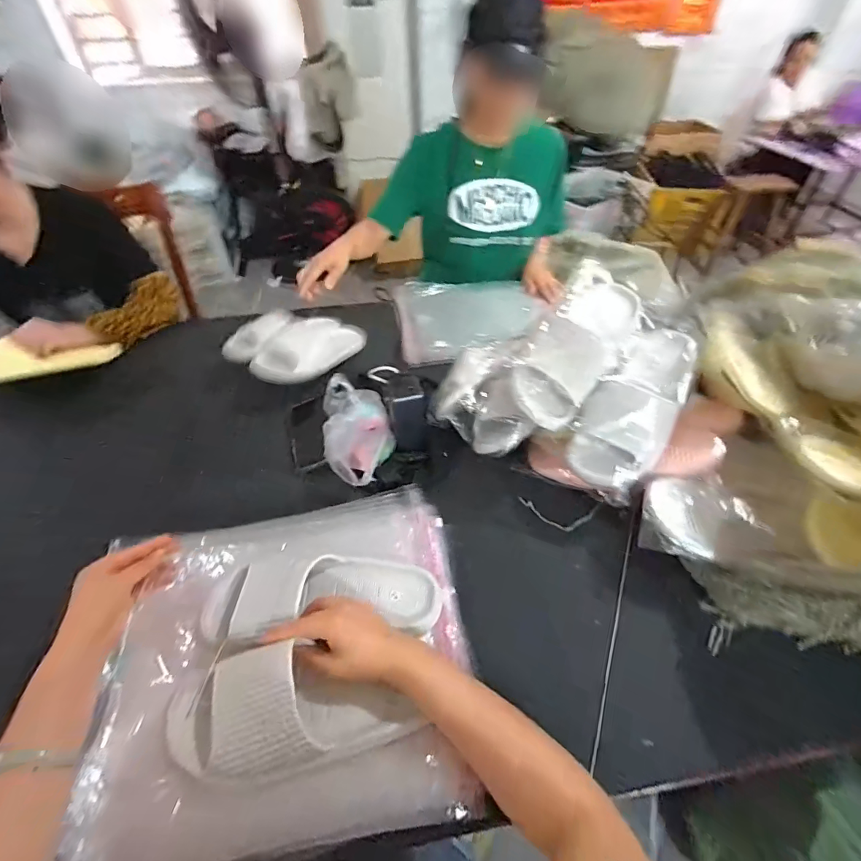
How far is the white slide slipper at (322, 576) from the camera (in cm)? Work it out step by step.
Edge pixels: (206, 602), (442, 591)
Real size across the view ≈ 28.2 cm
Size in pixels = √((442 - 206)² + (602 - 591)²) = 236 px
Focal length ≈ 430 px
Depth = focal length × real size / size in pixels = 430 × 28.2 / 236 = 51.4 cm
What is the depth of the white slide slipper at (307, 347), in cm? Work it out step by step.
Edge pixels: (260, 380), (348, 324)
Real size across the view ≈ 20.3 cm
Size in pixels = √((348 - 260)² + (380 - 324)²) = 104 px
Depth = focal length × real size / size in pixels = 430 × 20.3 / 104 = 83.9 cm
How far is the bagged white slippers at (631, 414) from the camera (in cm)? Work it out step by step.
Edge pixels: (682, 332), (590, 486)
Real size across the view ≈ 24.4 cm
Size in pixels = √((682 - 590)² + (486 - 332)²) = 179 px
Depth = focal length × real size / size in pixels = 430 × 24.4 / 179 = 58.6 cm
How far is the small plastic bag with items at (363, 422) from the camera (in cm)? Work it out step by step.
Edge pixels: (344, 375), (344, 482)
Real size across the view ≈ 16.9 cm
Size in pixels = 482 - 375 = 107 px
Depth = focal length × real size / size in pixels = 430 × 16.9 / 107 = 67.9 cm
